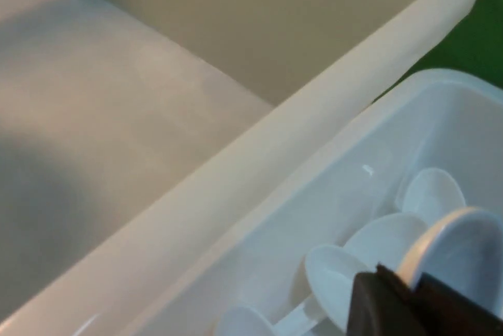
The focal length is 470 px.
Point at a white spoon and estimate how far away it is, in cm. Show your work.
Position in the image: (433, 198)
Edge pixels: (402, 211), (455, 181)
Apparent span = sqrt((455 - 402)**2 + (211 - 181)**2) = 61 px
True span ~ 3.9 cm
Distance = focal length * true span / apparent span = 470 * 3.9 / 61 = 30.0 cm
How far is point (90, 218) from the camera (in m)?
0.337
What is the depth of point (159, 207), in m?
0.168
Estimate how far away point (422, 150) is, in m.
0.316
